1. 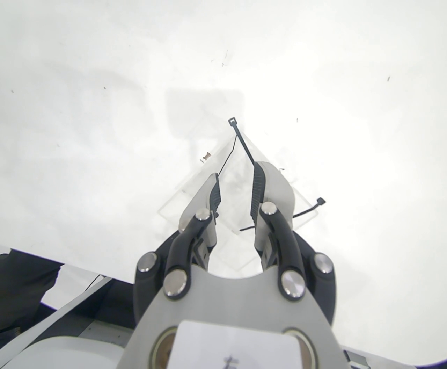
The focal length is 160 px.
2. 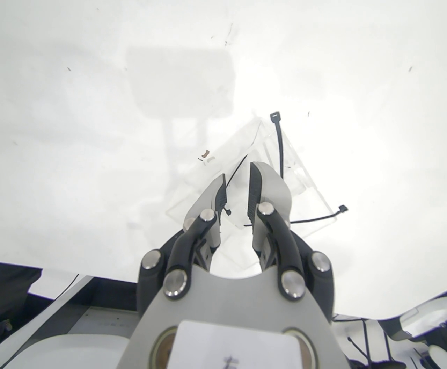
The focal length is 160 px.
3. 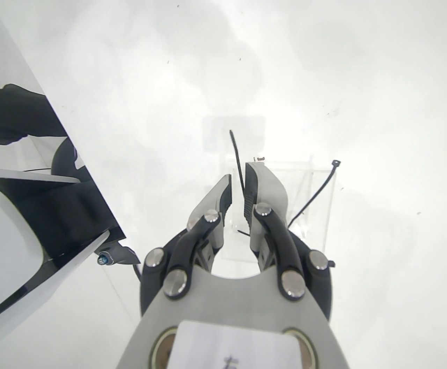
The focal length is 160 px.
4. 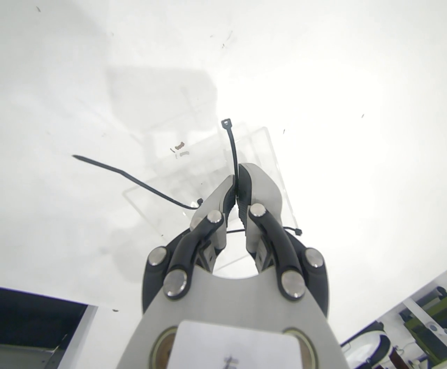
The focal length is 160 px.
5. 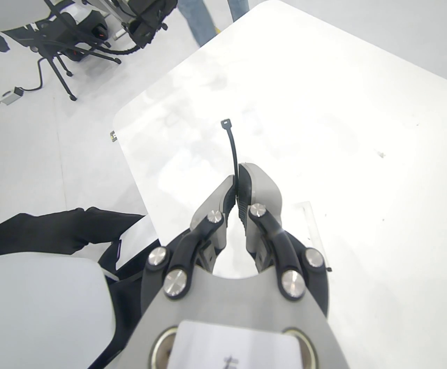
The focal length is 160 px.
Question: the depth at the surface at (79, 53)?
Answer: I'd estimate 194.4 cm.

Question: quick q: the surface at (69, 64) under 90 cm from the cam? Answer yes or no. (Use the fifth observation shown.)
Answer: No.

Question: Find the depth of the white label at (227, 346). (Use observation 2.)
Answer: It's about 4.4 cm away.

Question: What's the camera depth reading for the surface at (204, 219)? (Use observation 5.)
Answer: Estimated at 8.4 cm.

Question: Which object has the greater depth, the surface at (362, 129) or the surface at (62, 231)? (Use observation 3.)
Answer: That's the surface at (62, 231).

